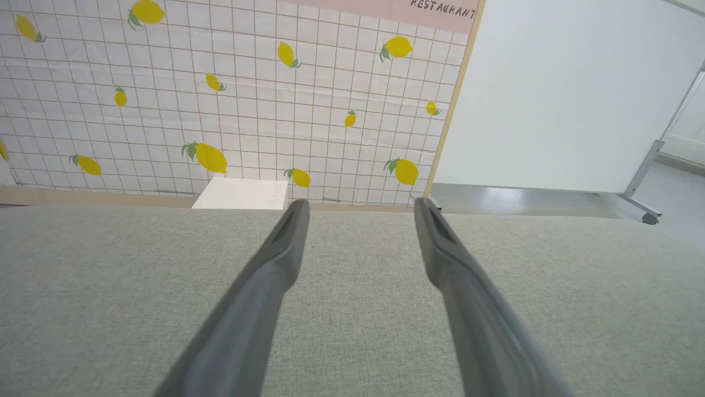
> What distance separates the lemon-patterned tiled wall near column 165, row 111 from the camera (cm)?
67.9 cm
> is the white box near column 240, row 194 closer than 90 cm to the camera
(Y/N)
Y
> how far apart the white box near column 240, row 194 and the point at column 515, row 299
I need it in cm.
67.4 cm
